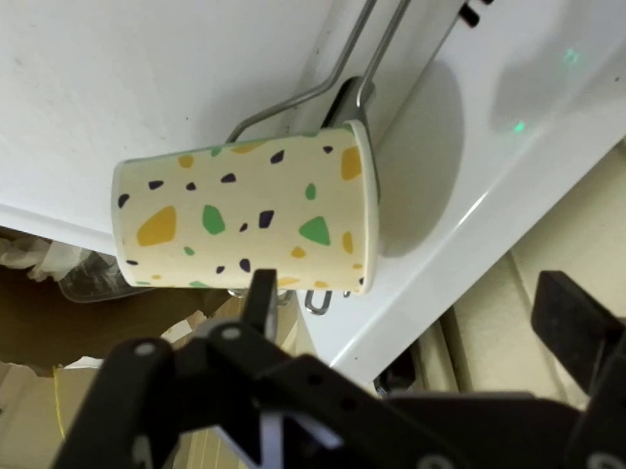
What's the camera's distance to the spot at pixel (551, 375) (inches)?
9 in
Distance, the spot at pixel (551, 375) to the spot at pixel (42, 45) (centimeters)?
29 cm
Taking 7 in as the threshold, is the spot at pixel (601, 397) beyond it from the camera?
No
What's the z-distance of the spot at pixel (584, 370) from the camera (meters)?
0.13 m
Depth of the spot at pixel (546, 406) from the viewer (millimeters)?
93 mm
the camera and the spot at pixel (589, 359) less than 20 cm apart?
Yes
